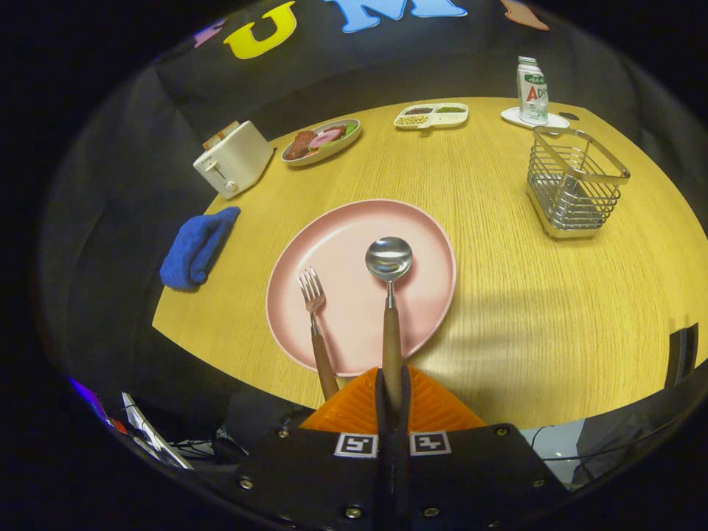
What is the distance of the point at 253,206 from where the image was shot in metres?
0.50

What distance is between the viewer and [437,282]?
0.22 meters

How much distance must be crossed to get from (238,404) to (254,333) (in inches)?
25.94

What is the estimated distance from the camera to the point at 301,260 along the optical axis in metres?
0.31

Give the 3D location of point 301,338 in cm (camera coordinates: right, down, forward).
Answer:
(-6.0, 8.9, 24.9)

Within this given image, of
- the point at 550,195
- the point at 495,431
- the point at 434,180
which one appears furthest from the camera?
the point at 434,180

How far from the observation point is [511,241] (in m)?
0.22

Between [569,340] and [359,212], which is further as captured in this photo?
[359,212]

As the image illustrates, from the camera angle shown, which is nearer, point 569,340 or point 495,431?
point 495,431

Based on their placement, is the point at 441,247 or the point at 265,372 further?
the point at 265,372

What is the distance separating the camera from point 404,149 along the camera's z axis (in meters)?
0.40

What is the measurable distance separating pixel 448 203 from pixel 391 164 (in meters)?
0.16

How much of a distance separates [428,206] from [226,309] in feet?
1.16

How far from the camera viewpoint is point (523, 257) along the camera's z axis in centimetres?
20.1

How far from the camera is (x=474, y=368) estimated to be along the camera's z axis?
6.62 inches

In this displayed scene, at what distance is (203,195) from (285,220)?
0.82 m

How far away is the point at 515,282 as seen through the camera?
0.19 meters

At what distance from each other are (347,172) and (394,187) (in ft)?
0.40

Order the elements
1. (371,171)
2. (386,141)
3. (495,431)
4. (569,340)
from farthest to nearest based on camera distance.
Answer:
(386,141)
(371,171)
(569,340)
(495,431)

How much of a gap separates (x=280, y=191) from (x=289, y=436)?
1.655 feet

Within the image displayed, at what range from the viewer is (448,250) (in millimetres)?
209

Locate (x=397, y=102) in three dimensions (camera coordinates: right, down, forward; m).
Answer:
(0.104, -0.590, 0.583)

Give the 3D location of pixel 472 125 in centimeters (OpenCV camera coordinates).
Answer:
(22.6, -34.0, 37.4)
